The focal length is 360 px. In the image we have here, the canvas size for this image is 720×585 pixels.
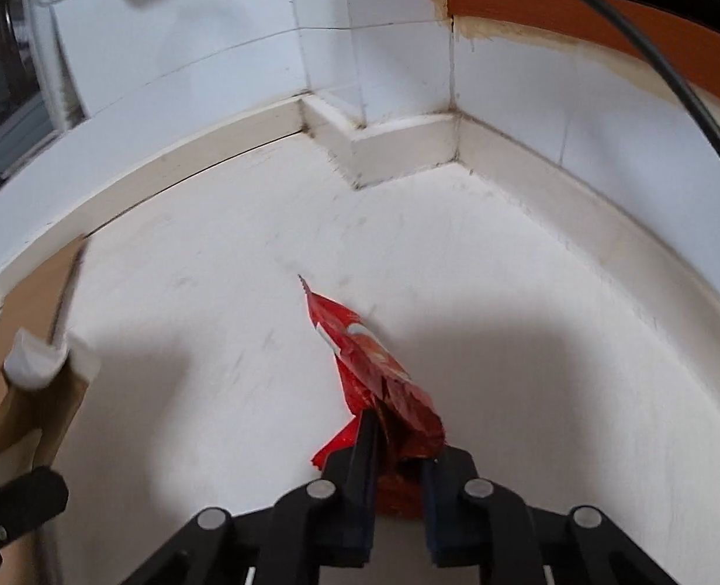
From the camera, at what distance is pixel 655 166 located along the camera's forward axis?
0.369 feet

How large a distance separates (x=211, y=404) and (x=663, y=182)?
230mm

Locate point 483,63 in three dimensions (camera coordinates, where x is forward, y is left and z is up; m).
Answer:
(0.190, -0.075, 0.152)

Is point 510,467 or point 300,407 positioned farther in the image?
point 300,407

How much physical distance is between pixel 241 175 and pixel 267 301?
0.170 meters

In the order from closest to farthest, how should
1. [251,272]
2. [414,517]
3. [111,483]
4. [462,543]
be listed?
[462,543] < [414,517] < [111,483] < [251,272]

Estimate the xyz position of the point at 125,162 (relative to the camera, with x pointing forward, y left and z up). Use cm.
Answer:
(29.7, 24.5, 13.9)

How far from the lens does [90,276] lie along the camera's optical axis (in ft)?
0.821

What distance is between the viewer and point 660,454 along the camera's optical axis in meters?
0.098

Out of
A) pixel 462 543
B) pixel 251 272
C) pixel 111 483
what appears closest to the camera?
pixel 462 543

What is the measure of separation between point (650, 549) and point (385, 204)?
0.788 feet

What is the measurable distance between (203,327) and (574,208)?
216 millimetres

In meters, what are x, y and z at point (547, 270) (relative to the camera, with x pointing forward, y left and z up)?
(0.174, -0.100, 0.013)

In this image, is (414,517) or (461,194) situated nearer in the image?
(414,517)

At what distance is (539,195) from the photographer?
0.195 meters

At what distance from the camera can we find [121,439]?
0.469 ft

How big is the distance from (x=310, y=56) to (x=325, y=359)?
28.1cm

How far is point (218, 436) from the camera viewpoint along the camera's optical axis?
0.458 feet

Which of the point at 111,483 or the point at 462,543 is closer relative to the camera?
the point at 462,543

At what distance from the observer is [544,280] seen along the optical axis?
170 mm

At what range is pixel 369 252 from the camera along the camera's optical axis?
203 mm

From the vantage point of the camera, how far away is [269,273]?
0.205m

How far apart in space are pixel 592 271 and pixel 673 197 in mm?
69
